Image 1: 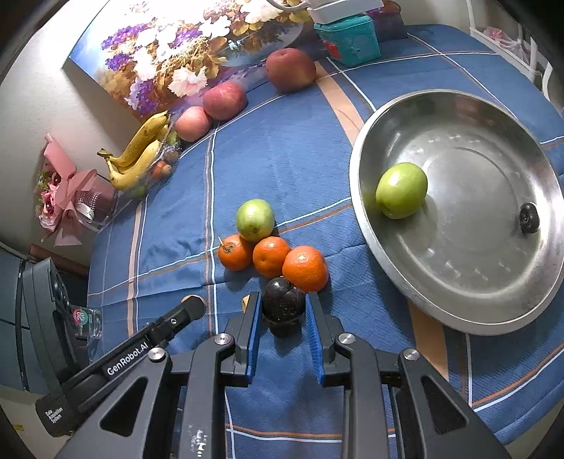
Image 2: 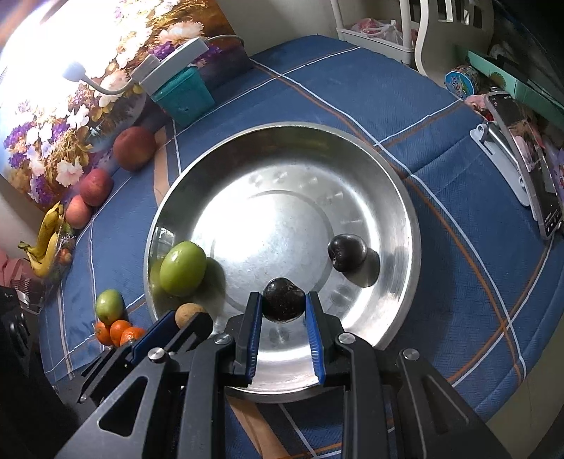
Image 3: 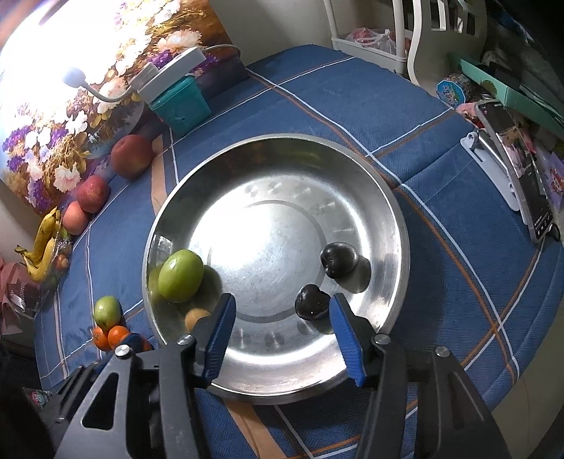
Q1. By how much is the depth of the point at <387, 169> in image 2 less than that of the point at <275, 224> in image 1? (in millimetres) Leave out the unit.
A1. 81

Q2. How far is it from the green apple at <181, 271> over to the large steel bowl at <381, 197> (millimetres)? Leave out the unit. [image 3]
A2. 172

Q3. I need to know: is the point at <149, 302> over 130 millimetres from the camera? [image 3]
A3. Yes.

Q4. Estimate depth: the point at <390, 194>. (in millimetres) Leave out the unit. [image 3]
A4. 144

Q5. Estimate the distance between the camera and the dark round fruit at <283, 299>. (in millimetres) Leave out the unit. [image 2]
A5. 118

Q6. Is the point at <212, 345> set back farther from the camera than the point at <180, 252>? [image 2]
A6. No.

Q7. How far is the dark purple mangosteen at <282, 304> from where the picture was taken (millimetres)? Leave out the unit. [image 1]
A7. 117

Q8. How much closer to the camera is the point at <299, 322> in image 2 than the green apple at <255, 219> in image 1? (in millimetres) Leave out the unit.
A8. 34

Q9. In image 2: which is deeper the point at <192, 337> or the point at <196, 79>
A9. point at <196, 79>

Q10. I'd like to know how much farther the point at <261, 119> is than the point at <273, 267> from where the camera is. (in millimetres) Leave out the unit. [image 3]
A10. 76

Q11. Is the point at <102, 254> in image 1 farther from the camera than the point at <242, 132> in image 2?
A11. Yes.

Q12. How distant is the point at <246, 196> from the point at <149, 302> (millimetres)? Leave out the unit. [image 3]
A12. 143

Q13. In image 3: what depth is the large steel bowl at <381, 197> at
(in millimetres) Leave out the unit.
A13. 149

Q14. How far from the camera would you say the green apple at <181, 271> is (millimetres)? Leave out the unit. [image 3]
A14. 170

